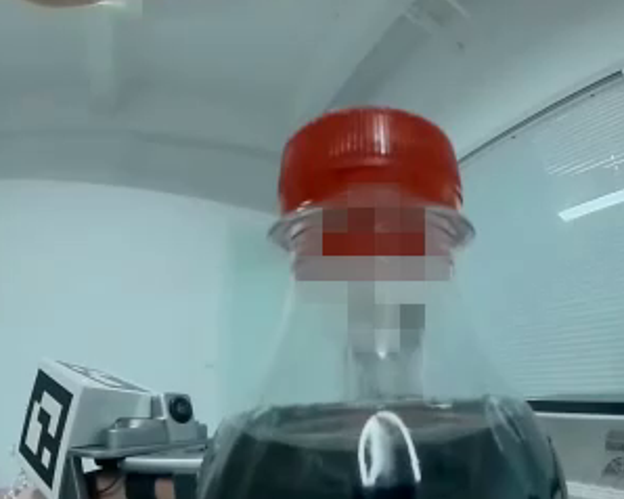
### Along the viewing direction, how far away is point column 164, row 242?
Roughly 230.0 cm

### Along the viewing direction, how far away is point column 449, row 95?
Roughly 173.2 cm

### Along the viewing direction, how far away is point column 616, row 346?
Roughly 65.7 cm

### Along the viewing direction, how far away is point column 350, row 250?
Roughly 9.7 cm

